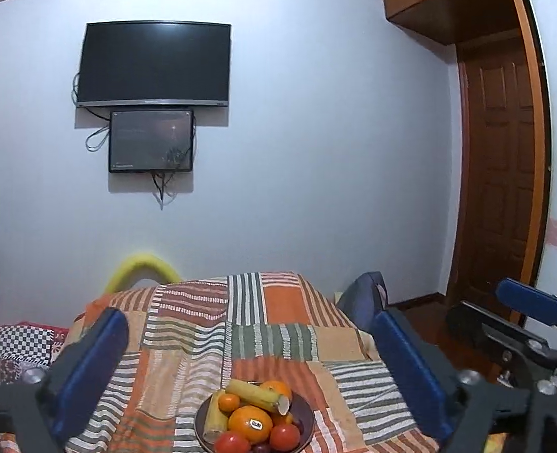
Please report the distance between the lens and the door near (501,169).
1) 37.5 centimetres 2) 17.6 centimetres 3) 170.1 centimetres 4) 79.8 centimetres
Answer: 3)
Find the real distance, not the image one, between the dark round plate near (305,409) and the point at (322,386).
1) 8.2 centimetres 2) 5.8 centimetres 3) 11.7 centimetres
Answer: 1)
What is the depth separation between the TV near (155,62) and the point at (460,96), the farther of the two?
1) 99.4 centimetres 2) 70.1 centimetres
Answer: 2)
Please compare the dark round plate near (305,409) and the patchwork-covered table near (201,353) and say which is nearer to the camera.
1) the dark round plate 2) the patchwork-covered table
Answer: 1)
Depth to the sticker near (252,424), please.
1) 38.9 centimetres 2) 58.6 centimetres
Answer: 1)
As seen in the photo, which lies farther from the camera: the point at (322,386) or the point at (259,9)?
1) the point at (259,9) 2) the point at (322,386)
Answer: 1)
